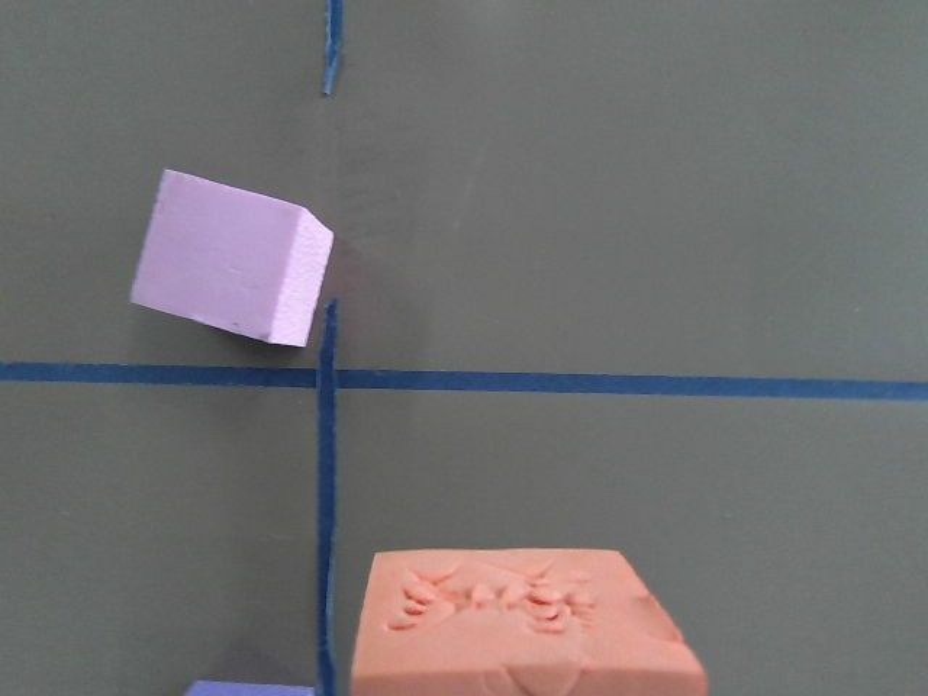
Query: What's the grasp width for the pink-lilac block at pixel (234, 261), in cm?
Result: 7.9
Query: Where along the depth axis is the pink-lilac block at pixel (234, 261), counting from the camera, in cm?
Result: 28.3
